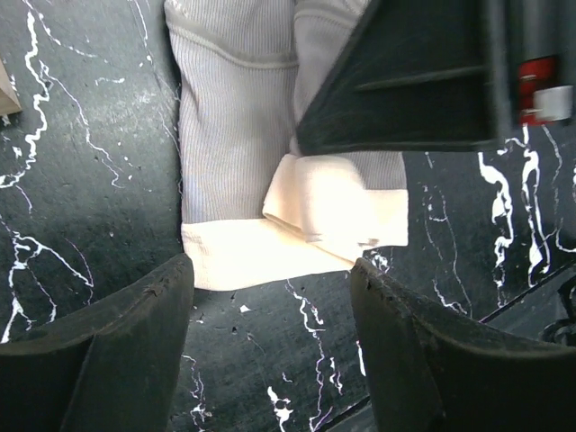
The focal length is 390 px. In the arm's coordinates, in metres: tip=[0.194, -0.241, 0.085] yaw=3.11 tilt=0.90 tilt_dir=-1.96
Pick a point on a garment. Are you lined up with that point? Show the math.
Garment: at (234, 38)
Spot straight below the gripper: (225, 248)
Gap right in the picture ≈ 0.008 m
Gap up in the picture ≈ 0.110 m
Picture right, in the arm's axes = (cos(yaw), sin(yaw)) = (cos(3.11), sin(3.11)) = (-1.000, 0.032)
Picture up, in the arm's axes = (-sin(yaw), cos(yaw)) = (-0.032, -1.000)
Move = gap right * picture right + gap up * picture up = 0.008 * (-1.000, 0.032) + 0.110 * (-0.032, -1.000) = (-0.012, -0.110) m
New position = tip + move = (0.194, -0.241) + (-0.012, -0.110) = (0.182, -0.351) m
Distance to move = sqrt((-0.012)^2 + (-0.110)^2) = 0.111 m
Lined up (within 0.02 m)? 0.111 >= 0.02, so no
